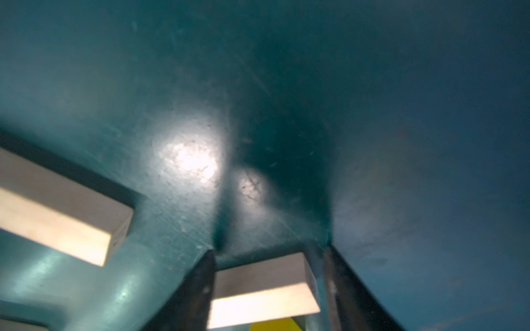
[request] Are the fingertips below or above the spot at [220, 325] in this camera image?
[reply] Above
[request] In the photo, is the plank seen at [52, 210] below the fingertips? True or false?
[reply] False
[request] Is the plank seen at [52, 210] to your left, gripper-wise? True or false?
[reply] True
